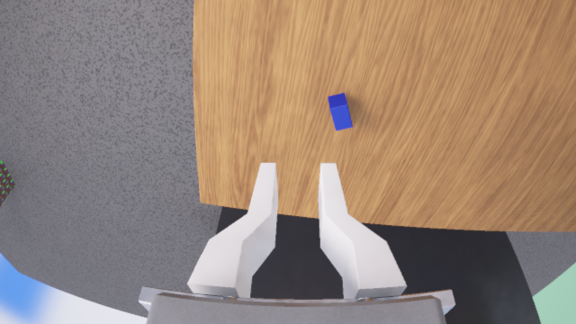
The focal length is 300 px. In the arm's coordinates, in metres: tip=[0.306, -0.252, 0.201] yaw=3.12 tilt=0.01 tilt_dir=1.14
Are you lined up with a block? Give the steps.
Block: pixel (339, 112)
Where the gripper would land: (299, 32)
Offset right in the image: about 0.045 m
Offset up in the image: about -0.081 m
Image right, in the arm's axes = (cos(yaw), sin(yaw)) = (cos(3.12), sin(3.12)) = (-1.000, 0.022)
Image up, in the arm's axes = (-sin(yaw), cos(yaw)) = (-0.022, -1.000)
Move = offset right * image right + offset up * image up = 0.045 * (-1.000, 0.022) + (-0.081) * (-0.022, -1.000) = (-0.043, 0.082) m
Target = tip + move = (0.306, -0.252) + (-0.043, 0.082) = (0.263, -0.170) m
Length of the move = sqrt((-0.043)^2 + 0.082^2) = 0.093 m
Lined up (within 0.02 m)? 0.093 >= 0.02, so no
